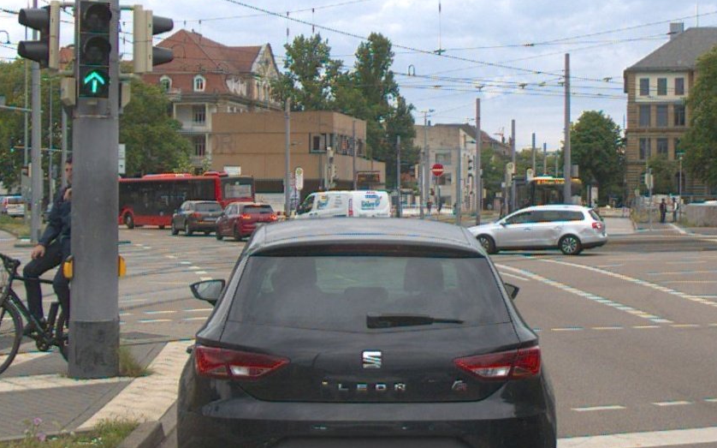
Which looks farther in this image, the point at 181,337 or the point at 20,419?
the point at 181,337

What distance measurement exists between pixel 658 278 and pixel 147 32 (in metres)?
18.9

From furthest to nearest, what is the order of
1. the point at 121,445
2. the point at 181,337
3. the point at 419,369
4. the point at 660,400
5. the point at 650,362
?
the point at 181,337 → the point at 650,362 → the point at 660,400 → the point at 121,445 → the point at 419,369

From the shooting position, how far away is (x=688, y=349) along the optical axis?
15604 millimetres

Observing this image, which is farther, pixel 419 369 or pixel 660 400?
pixel 660 400

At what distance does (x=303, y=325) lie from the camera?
584 centimetres

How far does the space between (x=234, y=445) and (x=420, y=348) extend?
2.80 ft

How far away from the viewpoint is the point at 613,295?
24.6 metres

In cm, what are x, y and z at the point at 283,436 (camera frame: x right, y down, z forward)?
(-30, 82, 566)

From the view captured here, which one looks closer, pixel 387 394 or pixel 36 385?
pixel 387 394

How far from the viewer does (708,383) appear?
41.1ft

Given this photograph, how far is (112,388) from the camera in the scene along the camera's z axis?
1160 cm

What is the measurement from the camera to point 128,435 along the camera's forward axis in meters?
8.55

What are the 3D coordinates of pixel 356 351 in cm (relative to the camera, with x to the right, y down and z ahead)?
(-1, 50, 566)

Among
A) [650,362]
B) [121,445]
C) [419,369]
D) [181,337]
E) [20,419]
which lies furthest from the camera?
[181,337]

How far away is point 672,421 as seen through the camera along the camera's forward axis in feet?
33.4

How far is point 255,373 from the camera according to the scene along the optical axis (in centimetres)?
578

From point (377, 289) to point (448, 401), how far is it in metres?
0.53

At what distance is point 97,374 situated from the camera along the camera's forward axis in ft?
40.3

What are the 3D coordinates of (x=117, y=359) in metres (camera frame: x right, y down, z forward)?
(-2.13, 1.14, 12.34)

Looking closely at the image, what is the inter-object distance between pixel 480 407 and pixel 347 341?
2.02ft

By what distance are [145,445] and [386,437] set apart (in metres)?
2.99

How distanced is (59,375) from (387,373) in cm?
746
